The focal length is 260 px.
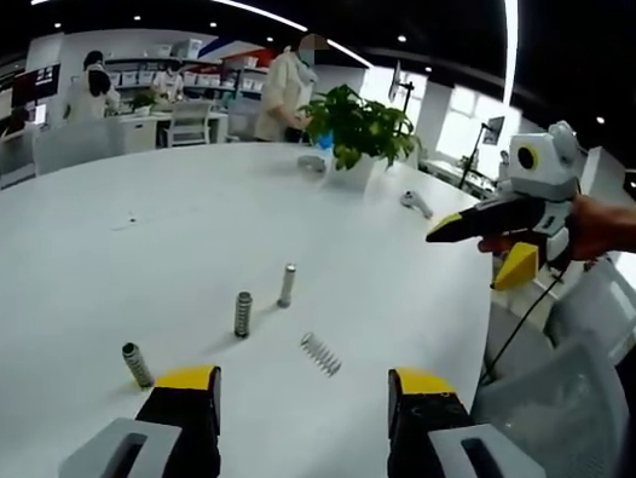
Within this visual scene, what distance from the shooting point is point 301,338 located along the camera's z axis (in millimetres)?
269

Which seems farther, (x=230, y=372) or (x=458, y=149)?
(x=458, y=149)

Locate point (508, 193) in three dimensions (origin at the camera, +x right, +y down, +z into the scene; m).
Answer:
(0.221, -0.057, 0.233)

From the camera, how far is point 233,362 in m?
0.220

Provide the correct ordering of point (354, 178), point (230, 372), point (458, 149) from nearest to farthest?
point (230, 372), point (354, 178), point (458, 149)

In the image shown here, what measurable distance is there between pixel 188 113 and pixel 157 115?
1.436 feet

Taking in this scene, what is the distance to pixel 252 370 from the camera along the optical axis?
21.8cm

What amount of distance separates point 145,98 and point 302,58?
95.79 inches

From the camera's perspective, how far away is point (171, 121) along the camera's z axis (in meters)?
2.328

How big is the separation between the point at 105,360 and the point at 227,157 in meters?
0.848

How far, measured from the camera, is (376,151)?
2.521 ft

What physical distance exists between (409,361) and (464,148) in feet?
18.429

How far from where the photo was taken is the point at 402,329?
0.314 meters

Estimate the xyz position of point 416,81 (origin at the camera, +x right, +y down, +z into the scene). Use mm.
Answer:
(2270, -3620, 4744)

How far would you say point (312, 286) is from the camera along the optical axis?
35.5 centimetres

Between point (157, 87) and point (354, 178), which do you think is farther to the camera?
point (157, 87)

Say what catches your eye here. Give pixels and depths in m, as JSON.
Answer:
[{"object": "bare pin", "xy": [288, 287], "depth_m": 0.293}, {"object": "loose spring", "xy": [318, 355], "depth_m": 0.253}]

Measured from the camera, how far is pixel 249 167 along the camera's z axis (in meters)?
0.820
